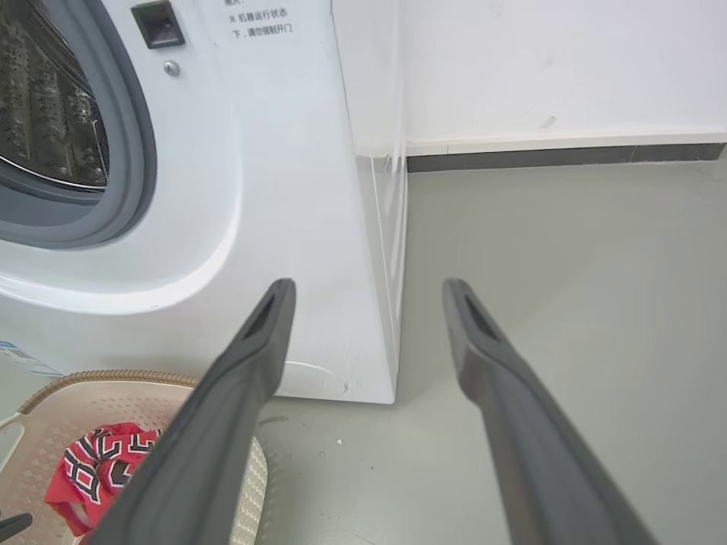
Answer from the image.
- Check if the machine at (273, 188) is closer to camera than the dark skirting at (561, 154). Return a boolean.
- True
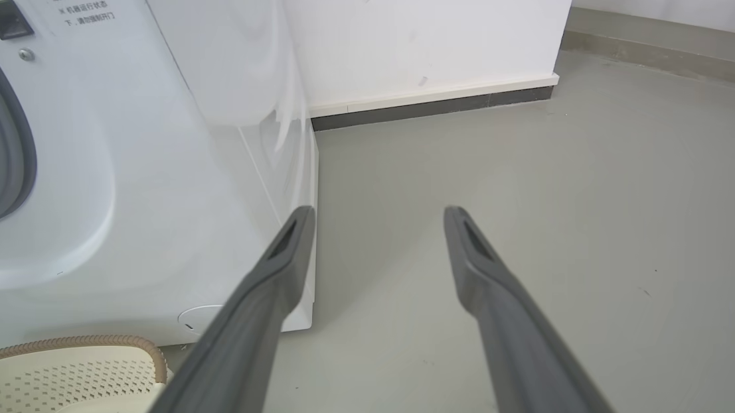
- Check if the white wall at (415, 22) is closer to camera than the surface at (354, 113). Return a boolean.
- True
